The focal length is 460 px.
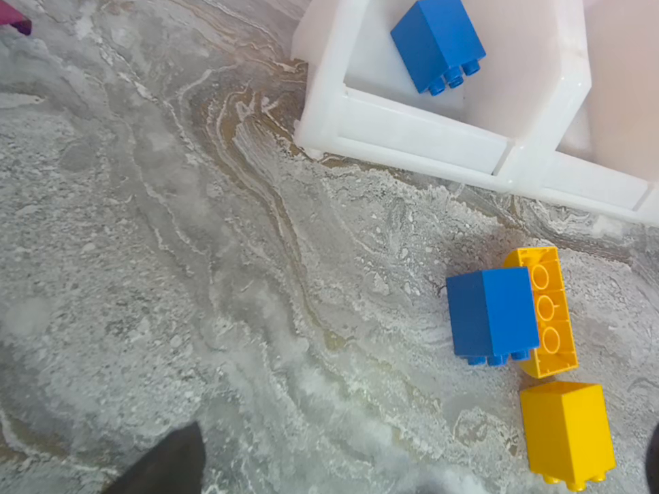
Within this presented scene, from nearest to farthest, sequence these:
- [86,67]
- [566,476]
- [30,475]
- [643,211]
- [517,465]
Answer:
[30,475] → [86,67] → [566,476] → [517,465] → [643,211]

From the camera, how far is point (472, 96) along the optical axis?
0.260 m

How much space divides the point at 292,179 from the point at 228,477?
116 mm

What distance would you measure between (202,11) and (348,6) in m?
0.090

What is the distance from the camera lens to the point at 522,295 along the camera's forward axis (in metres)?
0.223

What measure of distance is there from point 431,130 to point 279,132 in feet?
0.240

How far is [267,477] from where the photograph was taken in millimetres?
202

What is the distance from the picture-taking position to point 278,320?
0.697 ft

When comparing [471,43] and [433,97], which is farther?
[433,97]

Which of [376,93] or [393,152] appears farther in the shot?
[376,93]

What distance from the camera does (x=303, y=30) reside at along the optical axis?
0.226 metres

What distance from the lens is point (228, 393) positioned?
202mm

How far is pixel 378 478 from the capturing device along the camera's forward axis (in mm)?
218

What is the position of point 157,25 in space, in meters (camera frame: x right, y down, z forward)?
(-0.074, -0.093, 0.213)

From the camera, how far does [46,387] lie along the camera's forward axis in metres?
0.183

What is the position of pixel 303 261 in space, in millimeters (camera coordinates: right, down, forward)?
(-10, 5, 220)

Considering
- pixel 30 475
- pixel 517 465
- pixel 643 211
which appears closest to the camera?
pixel 30 475

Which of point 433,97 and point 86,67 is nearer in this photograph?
point 86,67

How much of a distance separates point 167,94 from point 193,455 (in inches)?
5.97

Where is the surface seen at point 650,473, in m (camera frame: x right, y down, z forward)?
(0.066, 0.044, 0.089)

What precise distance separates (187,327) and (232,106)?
0.302 ft

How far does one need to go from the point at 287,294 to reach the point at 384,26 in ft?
0.502

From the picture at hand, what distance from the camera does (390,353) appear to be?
22.8 cm
